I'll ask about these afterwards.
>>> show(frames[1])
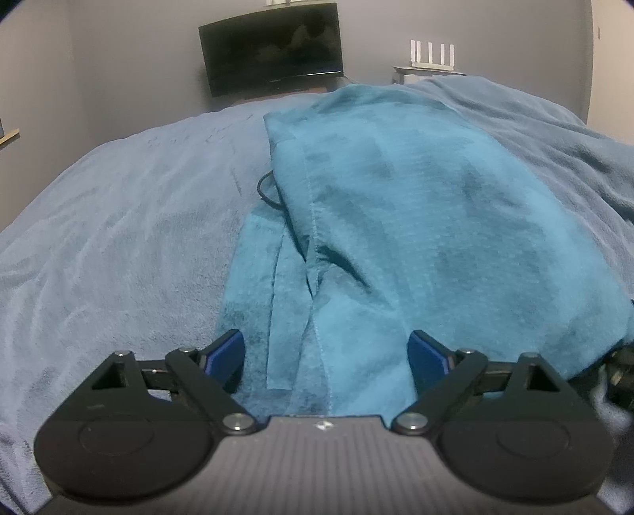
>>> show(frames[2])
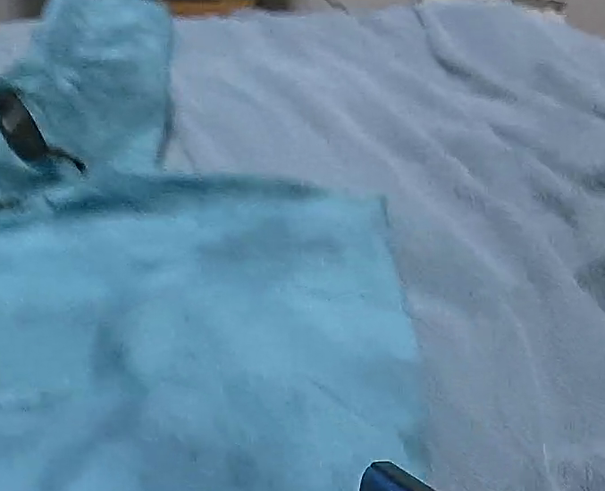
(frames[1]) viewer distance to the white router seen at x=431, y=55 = 138cm
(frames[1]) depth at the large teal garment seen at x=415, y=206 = 19cm
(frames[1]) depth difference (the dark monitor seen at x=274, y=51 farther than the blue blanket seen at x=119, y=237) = 96cm
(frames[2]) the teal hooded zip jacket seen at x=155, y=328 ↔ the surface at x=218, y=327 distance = 3cm
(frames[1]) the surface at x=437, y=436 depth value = 6cm
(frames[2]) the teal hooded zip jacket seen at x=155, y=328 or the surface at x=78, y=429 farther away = the teal hooded zip jacket seen at x=155, y=328
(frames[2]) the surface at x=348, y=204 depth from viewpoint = 40cm
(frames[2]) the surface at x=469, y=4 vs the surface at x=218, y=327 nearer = the surface at x=218, y=327
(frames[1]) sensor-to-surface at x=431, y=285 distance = 16cm
